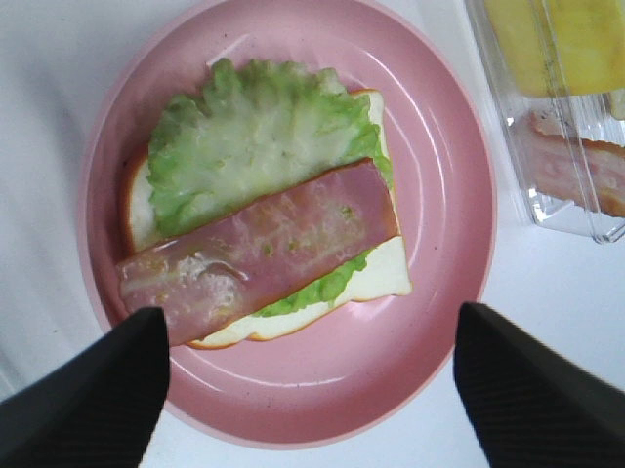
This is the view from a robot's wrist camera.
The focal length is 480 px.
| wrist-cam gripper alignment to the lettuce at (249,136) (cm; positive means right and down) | (-2.5, -3.0) |
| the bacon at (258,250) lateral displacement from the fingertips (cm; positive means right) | -2.1 |
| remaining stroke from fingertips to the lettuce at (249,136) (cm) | 10.2 |
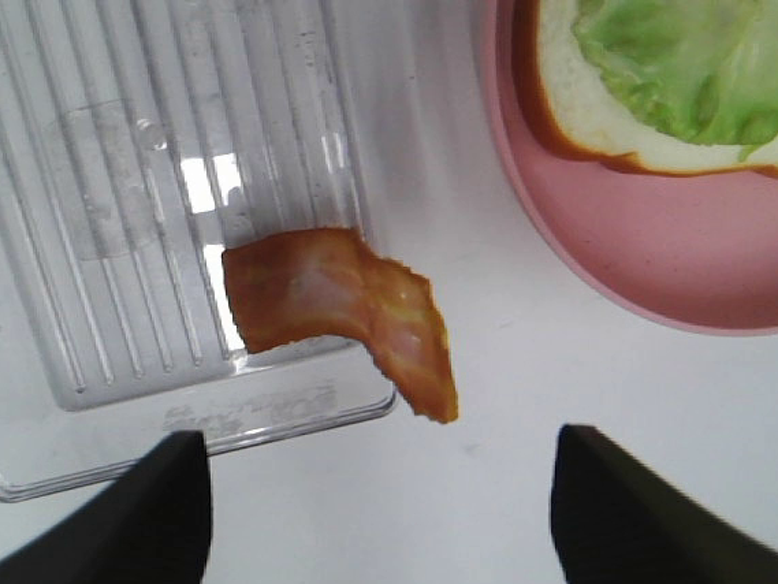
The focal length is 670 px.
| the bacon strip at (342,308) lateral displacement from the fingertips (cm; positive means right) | -1.1 |
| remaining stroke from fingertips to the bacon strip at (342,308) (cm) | 12.8 |
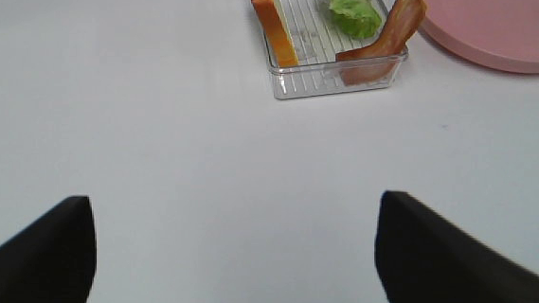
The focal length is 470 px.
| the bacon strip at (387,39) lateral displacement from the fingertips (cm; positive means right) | 15.8 |
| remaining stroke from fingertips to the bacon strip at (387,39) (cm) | 35.6 |
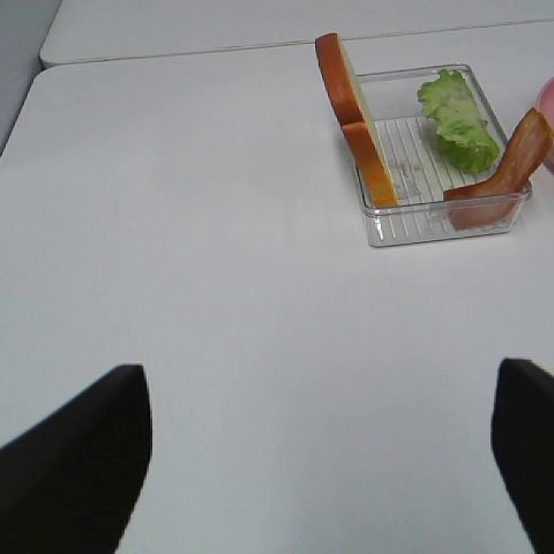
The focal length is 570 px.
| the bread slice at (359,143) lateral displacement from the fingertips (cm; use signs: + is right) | 3.6 |
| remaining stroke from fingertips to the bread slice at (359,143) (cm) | 34.0 |
